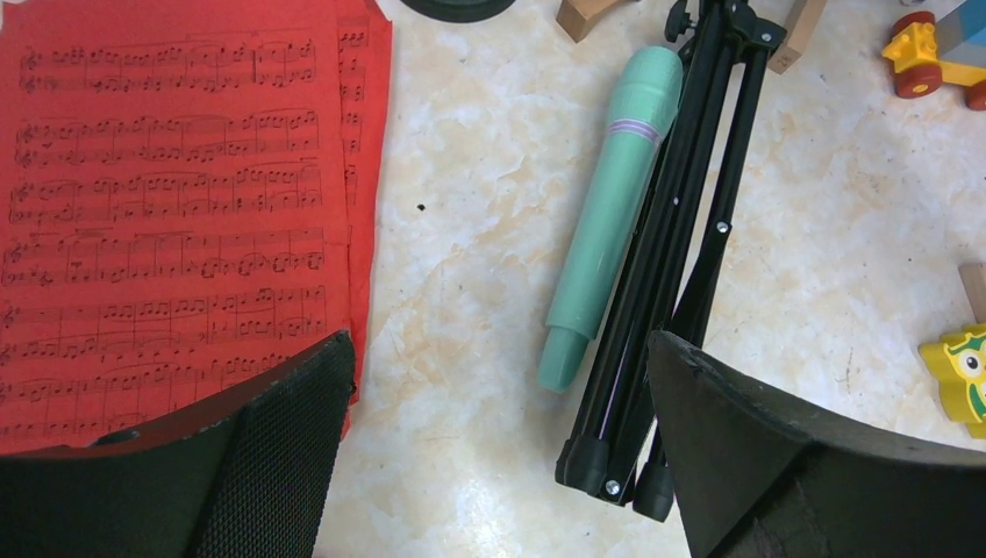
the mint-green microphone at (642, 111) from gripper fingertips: 22.9 cm
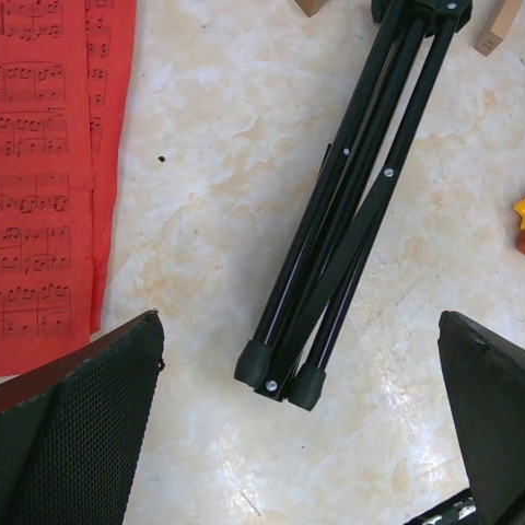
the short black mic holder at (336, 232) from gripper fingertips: 15.7 cm
